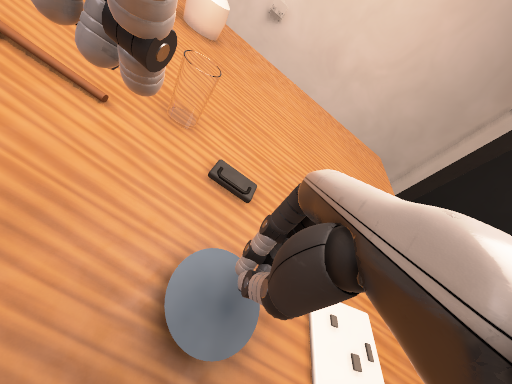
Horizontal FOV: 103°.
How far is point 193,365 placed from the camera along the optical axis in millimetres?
229

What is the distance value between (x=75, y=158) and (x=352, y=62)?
2211 mm

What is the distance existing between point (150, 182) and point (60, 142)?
4.92 inches

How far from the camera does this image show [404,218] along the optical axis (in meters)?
0.079

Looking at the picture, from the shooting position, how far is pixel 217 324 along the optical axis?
9.27 inches

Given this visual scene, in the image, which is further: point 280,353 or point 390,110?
point 390,110

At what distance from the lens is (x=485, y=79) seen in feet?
5.494

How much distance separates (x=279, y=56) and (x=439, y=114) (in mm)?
1585

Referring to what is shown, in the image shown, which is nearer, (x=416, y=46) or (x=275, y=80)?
(x=275, y=80)

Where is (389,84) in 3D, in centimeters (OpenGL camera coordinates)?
(121.3, 97.7, -186.2)

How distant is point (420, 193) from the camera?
185.8 centimetres

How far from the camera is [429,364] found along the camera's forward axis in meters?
0.062

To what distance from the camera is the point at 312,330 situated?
12.88 inches

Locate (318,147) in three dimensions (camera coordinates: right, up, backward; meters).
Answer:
(0.250, 0.178, -0.820)

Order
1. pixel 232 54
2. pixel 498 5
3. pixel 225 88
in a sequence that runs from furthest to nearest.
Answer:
1. pixel 498 5
2. pixel 232 54
3. pixel 225 88

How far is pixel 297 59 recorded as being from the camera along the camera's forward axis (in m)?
1.932

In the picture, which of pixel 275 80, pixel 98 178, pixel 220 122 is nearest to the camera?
pixel 98 178

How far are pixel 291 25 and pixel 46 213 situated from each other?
2.218 m

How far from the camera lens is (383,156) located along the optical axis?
7.436 feet

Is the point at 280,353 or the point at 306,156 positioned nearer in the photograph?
the point at 280,353

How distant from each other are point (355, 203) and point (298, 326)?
0.308 m

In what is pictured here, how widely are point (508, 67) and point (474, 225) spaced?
8.630ft

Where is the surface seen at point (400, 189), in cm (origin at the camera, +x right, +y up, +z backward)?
(158.3, 2.7, -224.6)
